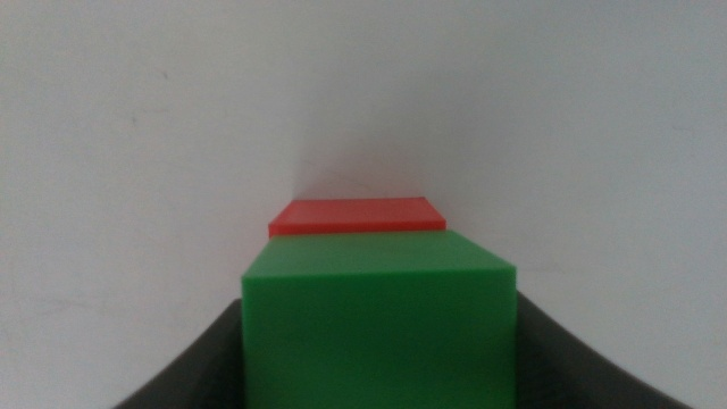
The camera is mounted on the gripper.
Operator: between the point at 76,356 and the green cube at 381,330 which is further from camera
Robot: the point at 76,356
